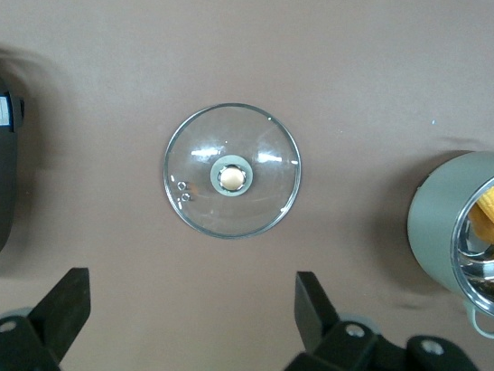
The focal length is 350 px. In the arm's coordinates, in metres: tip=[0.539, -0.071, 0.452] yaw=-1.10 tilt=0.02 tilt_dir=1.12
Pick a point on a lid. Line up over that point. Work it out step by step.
Lid: pixel (233, 158)
Spot straight below the gripper: (211, 176)
Error right in the picture ≈ 0.037 m
Error up in the picture ≈ 0.028 m
Picture right, in the arm's axes = (cos(yaw), sin(yaw)) = (cos(-1.10), sin(-1.10)) = (0.454, -0.891)
Picture up, in the arm's axes = (-sin(yaw), cos(yaw)) = (0.891, 0.454)
Move = error right · picture right + error up · picture up = 0.037 · (0.454, -0.891) + 0.028 · (0.891, 0.454) = (0.042, -0.020) m
New position = tip + move = (0.539, -0.071) + (0.042, -0.020) = (0.581, -0.091) m
Length of the move = √(0.042² + (-0.020)²) = 0.047 m
Lined up before the move (within 0.02 m)? 0.047 ≥ 0.02, so no
